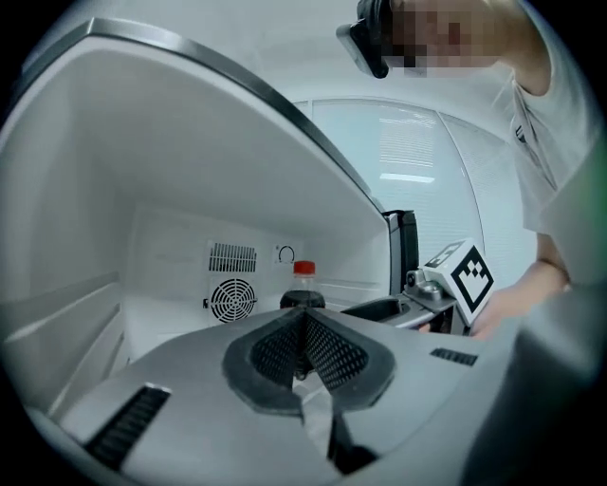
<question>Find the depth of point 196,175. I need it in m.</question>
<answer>approximately 0.106 metres</answer>
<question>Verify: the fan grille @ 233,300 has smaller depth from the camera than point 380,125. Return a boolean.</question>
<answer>true</answer>
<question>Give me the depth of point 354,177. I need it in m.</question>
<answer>approximately 0.143 metres</answer>
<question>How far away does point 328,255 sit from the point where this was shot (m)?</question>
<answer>approximately 0.313 metres</answer>
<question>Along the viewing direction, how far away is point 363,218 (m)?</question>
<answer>approximately 0.223 metres</answer>
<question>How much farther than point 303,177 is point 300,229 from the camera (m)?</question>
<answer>approximately 0.162 metres</answer>
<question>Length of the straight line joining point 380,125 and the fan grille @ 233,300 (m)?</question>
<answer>approximately 1.387 metres</answer>
